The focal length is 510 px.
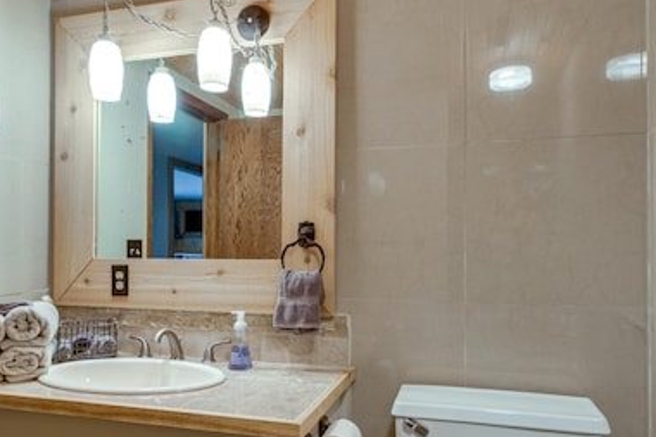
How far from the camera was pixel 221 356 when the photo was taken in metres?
1.65

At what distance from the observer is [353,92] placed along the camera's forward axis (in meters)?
1.59

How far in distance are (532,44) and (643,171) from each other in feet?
1.49

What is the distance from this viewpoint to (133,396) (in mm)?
1213

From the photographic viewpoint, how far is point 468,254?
1474 millimetres

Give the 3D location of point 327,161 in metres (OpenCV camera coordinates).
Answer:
(0.00, -0.17, 1.57)

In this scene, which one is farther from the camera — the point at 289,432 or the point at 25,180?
the point at 25,180

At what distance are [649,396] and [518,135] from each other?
2.53ft

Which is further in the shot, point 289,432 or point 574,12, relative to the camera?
point 574,12

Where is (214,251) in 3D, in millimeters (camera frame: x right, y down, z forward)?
(-378, 110, 1695)

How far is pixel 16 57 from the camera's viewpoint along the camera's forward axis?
1739mm

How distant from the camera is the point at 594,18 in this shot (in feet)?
4.65

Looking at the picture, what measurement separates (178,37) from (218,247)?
0.74 meters

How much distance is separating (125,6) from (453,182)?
131 centimetres

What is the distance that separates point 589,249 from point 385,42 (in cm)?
83

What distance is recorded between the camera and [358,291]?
5.11 ft

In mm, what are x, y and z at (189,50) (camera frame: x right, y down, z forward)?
(-482, -578, 1769)

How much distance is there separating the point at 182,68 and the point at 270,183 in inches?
21.2

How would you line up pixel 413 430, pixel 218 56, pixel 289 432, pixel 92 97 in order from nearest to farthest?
pixel 289 432 → pixel 413 430 → pixel 218 56 → pixel 92 97

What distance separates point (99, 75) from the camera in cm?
166

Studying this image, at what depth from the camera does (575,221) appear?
1.41 m

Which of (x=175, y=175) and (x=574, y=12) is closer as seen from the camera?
(x=574, y=12)

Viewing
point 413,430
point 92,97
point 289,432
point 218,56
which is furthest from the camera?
point 92,97
